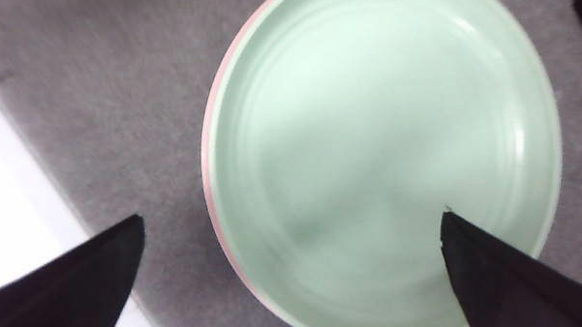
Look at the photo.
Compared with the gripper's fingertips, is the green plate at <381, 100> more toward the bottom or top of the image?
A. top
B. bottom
A

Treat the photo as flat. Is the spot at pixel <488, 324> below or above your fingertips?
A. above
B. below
B

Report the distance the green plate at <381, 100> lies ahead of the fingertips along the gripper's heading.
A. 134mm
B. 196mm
A

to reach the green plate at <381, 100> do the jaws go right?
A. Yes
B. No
A

